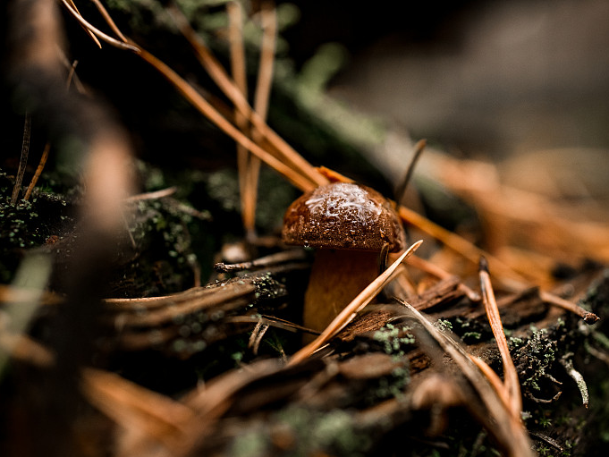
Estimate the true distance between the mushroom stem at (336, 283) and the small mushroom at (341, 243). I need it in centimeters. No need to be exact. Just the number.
1
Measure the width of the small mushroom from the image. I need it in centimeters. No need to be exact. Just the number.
2
